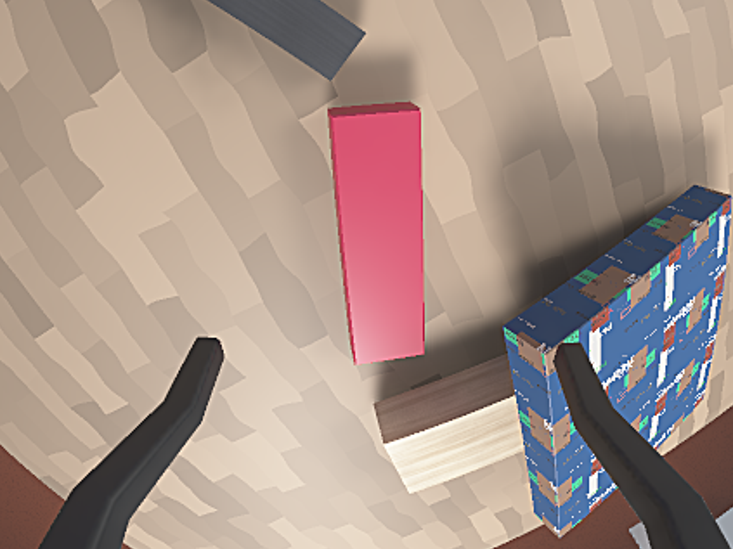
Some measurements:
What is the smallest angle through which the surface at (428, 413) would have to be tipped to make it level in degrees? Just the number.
90
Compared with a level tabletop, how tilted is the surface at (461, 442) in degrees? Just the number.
0
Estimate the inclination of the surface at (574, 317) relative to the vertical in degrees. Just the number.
1
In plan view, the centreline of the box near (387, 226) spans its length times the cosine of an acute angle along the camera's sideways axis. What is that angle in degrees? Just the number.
86
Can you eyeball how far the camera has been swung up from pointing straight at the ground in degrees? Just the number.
30
